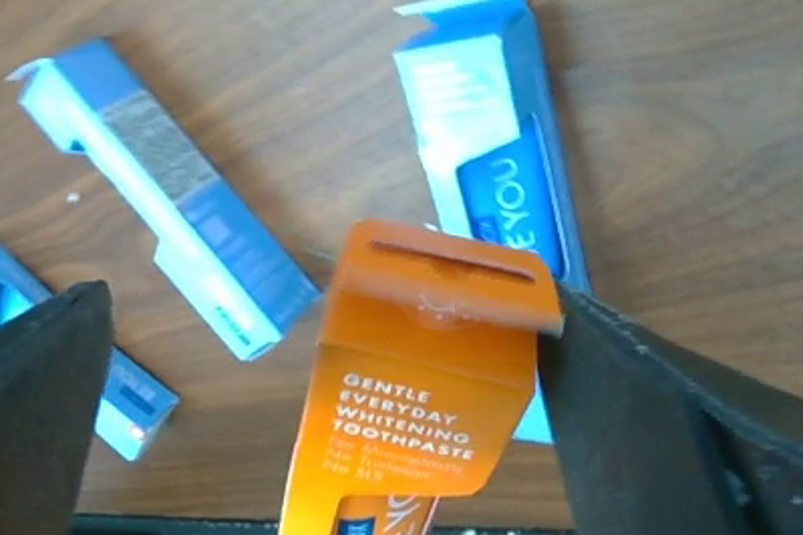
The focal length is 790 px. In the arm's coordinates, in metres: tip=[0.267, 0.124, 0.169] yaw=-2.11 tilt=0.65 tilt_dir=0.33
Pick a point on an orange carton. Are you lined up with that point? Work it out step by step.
Orange carton: at (419, 395)
Going straight down, the gripper lands at: (544, 79)
Error right in the image: about 0.026 m, after correcting for the viewing angle (in raw pixels, the point is left of the landing spot)
Error up in the image: about -0.005 m
Image right, in the arm's axes = (cos(yaw), sin(yaw)) = (cos(-2.11), sin(-2.11)) = (-0.513, -0.858)
Image up, in the arm's axes = (-sin(yaw), cos(yaw)) = (0.858, -0.513)
Move = error right * image right + error up * image up = 0.026 * (-0.513, -0.858) + (-0.005) * (0.858, -0.513) = (-0.018, -0.020) m
New position = tip + move = (0.267, 0.124) + (-0.018, -0.020) = (0.249, 0.104) m
Length of the move = sqrt((-0.018)^2 + (-0.020)^2) = 0.027 m
Lined up (within 0.02 m)? 0.027 >= 0.02, so no
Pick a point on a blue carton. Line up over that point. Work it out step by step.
Blue carton: at (250, 290)
Going straight down, the gripper lands at: (544, 79)
Error right in the image: about -0.111 m
Error up in the image: about -0.111 m
Image right, in the arm's axes = (cos(yaw), sin(yaw)) = (cos(-2.11), sin(-2.11)) = (-0.513, -0.858)
Image up, in the arm's axes = (-sin(yaw), cos(yaw)) = (0.858, -0.513)
Move = error right * image right + error up * image up = -0.111 * (-0.513, -0.858) + (-0.111) * (0.858, -0.513) = (-0.038, 0.152) m
New position = tip + move = (0.267, 0.124) + (-0.038, 0.152) = (0.229, 0.276) m
Length of the move = sqrt((-0.038)^2 + 0.152^2) = 0.157 m
Lined up before the move (within 0.02 m)? 0.157 >= 0.02, so no
